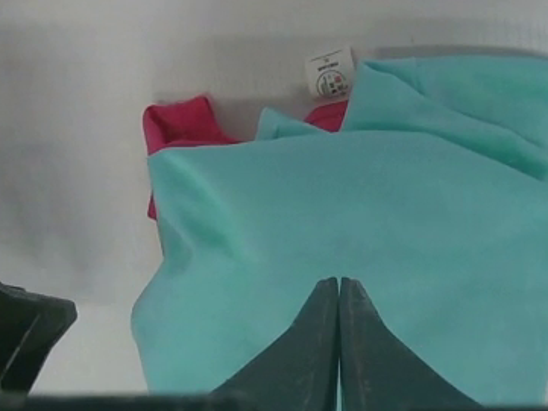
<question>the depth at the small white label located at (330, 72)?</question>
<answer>Roughly 12.0 inches from the viewpoint.</answer>
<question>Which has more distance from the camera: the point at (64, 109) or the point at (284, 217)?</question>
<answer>That would be the point at (64, 109).</answer>
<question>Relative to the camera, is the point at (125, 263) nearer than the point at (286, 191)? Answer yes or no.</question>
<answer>no</answer>
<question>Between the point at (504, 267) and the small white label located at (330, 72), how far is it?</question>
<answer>roughly 5.4 inches</answer>
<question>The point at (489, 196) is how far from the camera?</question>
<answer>It's roughly 8.8 inches from the lens.</answer>
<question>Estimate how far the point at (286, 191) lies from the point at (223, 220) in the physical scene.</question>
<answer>roughly 1.2 inches</answer>
